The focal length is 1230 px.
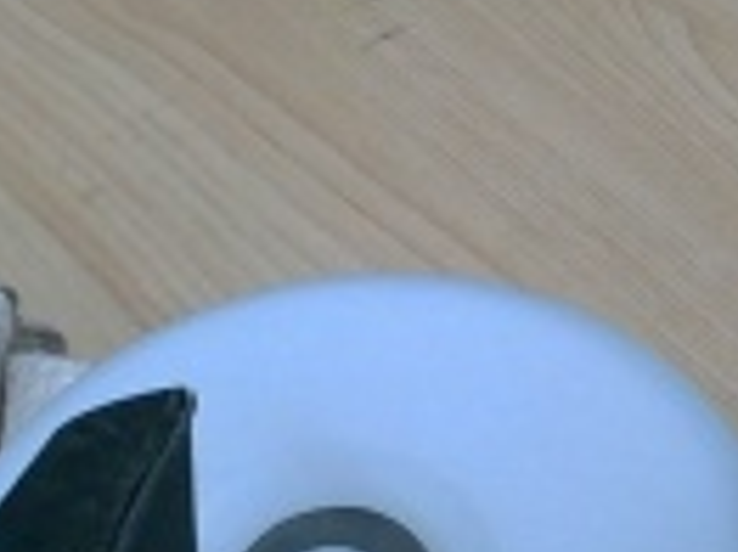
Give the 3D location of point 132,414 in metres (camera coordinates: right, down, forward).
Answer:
(-0.018, 0.011, 0.093)

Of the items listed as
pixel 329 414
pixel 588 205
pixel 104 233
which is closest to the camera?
pixel 329 414

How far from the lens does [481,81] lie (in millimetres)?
356

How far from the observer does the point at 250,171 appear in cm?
34.5

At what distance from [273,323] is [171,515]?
0.050 meters

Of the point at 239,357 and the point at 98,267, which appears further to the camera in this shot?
the point at 98,267

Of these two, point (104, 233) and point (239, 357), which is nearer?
point (239, 357)

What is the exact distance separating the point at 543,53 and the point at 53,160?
14.5 centimetres

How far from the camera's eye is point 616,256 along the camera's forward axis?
0.297 m

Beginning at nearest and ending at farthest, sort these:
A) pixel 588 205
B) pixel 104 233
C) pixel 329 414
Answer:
pixel 329 414 → pixel 588 205 → pixel 104 233

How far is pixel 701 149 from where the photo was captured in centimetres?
31.9

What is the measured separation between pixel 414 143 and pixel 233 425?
0.222 meters

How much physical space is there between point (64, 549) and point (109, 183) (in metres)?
0.286

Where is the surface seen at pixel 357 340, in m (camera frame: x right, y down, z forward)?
(-0.001, 0.007, 0.131)

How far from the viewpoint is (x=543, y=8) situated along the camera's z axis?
375 millimetres

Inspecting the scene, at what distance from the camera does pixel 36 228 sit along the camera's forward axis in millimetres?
343

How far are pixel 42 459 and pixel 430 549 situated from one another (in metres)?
0.040

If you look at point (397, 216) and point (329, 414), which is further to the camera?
point (397, 216)

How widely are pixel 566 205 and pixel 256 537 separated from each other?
0.211m

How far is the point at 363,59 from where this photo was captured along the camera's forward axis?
14.67 inches

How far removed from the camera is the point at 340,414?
0.411 feet

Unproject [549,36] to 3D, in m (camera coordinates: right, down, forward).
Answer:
(0.053, -0.069, 0.364)

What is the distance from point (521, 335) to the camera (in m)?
0.128
